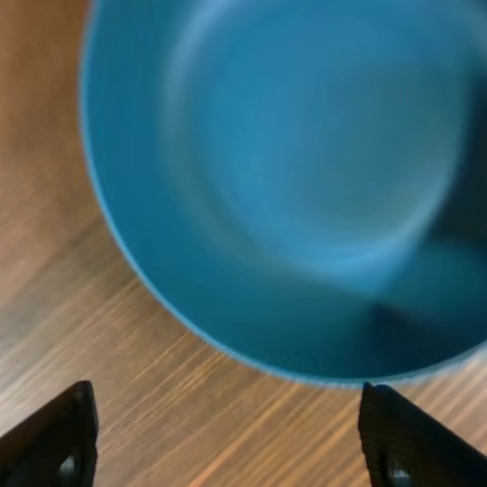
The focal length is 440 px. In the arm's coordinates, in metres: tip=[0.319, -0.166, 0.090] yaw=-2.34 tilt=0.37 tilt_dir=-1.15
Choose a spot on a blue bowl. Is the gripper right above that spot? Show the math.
Blue bowl: at (349, 149)
Going straight down, the gripper lands at: (213, 321)
Gap right in the image ≈ 0.066 m
Gap up in the image ≈ 0.068 m
Image right, in the arm's axes = (cos(yaw), sin(yaw)) = (cos(-2.34), sin(-2.34)) = (-0.696, -0.718)
Image up, in the arm's axes = (-sin(yaw), cos(yaw)) = (0.718, -0.696)
Move = gap right × image right + gap up × image up = 0.066 × (-0.696, -0.718) + 0.068 × (0.718, -0.696) = (0.003, -0.095) m
Goal = tip + move = (0.319, -0.166) + (0.003, -0.095) = (0.322, -0.261) m
Length of the move = √(0.003² + (-0.095)²) = 0.095 m
Lined up (within 0.02 m)? 0.095 ≥ 0.02, so no
